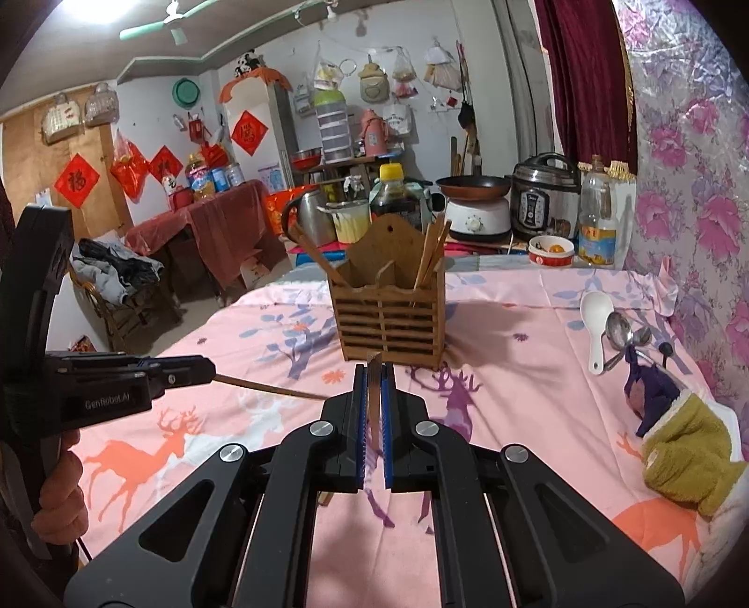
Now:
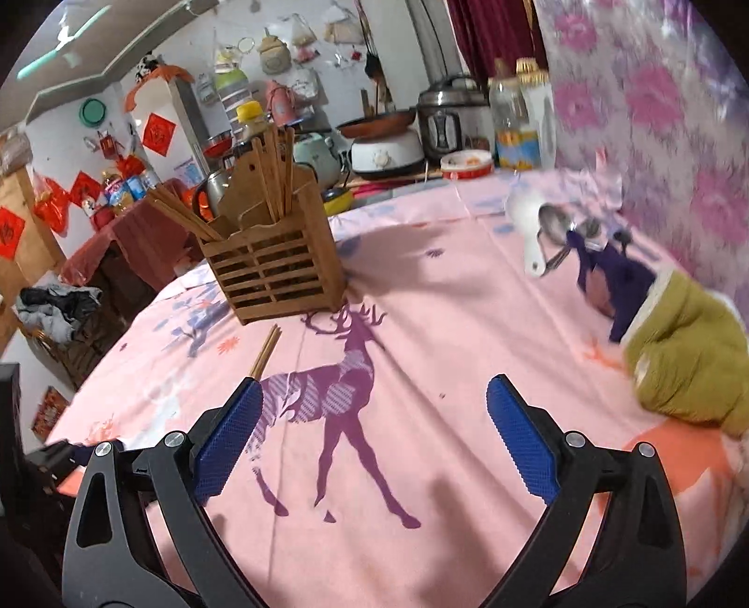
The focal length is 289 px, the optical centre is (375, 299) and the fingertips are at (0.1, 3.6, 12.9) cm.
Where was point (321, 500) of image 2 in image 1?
[424, 518]
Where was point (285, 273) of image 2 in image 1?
[403, 331]
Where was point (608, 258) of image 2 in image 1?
[650, 375]
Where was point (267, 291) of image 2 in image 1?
[382, 341]
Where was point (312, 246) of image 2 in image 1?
[435, 317]
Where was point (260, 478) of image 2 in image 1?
[371, 497]
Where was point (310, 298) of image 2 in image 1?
[418, 356]
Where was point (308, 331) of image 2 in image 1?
[414, 383]
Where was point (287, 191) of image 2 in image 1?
[429, 267]
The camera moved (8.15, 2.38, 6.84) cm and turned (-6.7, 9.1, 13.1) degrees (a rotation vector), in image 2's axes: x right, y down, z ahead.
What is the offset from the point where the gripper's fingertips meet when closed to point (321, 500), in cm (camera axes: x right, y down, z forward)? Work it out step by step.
Same point in image 1: (424, 518)
Lens distortion: too large to triangulate
Depth ~ 14.7 cm
Right of the camera ~ -3.4 cm
Down from the camera ~ 12.7 cm
Offset = (right, down, depth) - fingertips = (-3.4, 12.7, 14.7) - (0.1, 3.6, 12.9) = (-3.5, 9.1, 1.8) cm
Between the fingers? no
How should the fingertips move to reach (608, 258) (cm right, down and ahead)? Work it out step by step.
Same point in image 1: (650, 375)
Lens distortion: too large to triangulate
Depth ~ 17.2 cm
Right of the camera ~ 18.5 cm
Down from the camera ~ -3.2 cm
Offset = (right, down, depth) - fingertips = (18.5, -3.2, 17.2) - (0.1, 3.6, 12.9) = (18.4, -6.8, 4.3) cm
Between the fingers? no
